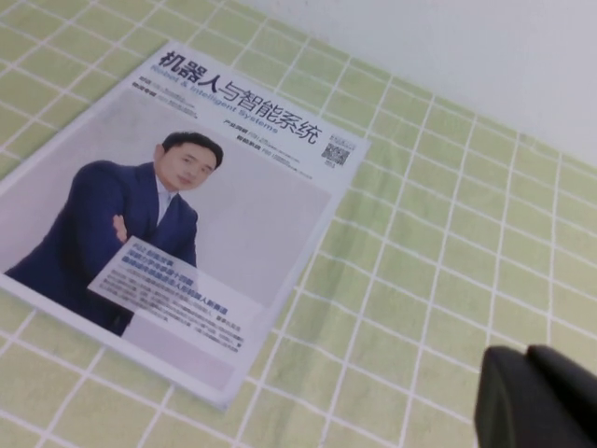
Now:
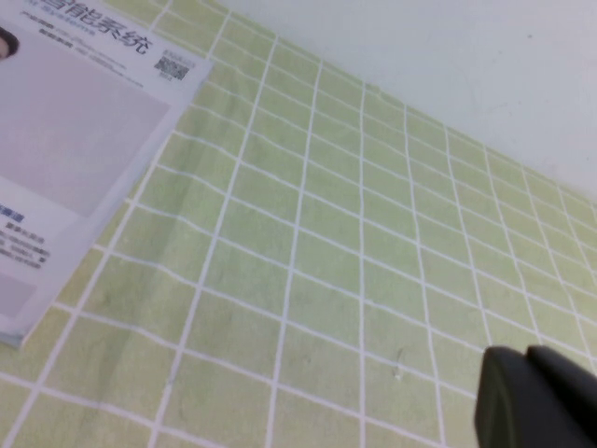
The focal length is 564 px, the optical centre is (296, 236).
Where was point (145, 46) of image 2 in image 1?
[315, 135]
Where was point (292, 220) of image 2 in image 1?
[427, 297]
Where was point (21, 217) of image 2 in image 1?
[226, 310]
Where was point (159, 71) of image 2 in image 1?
[325, 159]
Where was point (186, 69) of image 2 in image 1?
[347, 153]
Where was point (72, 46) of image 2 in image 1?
[260, 148]
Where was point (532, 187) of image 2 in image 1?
out of view
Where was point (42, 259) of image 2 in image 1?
[239, 345]
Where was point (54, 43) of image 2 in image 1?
[247, 147]
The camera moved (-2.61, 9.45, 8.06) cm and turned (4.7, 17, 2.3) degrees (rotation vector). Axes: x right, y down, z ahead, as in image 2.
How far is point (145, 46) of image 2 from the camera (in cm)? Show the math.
Same point in image 1: (315, 135)
Lens distortion: small
Corrected for the turn = (315, 135) rotated by (-4.7, -17, -2.3) degrees = (142, 182)
Disparity in y = 182 - 46 = 136 px
Pixels from centre = 182 - 236 = -54 px
Depth = (focal length · move down - pixels from centre · move ahead) / disparity = (564 · 9.45 - (-54) · 8.06) / 136 = (5329.8 - (-435.24)) / 136 = 5765.04 / 136 = 42.4 cm
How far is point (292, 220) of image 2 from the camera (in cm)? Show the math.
Same point in image 1: (427, 297)
Lens distortion: small
Corrected for the turn = (427, 297) rotated by (-4.7, -17, -2.3) degrees = (261, 341)
Disparity in y = 341 - 220 = 121 px
Pixels from centre = 341 - 236 = 105 px
Depth = (focal length · move down - pixels from centre · move ahead) / disparity = (564 · 9.45 - 105 · 8.06) / 121 = (5329.8 - 846.3) / 121 = 4483.5 / 121 = 37.1 cm
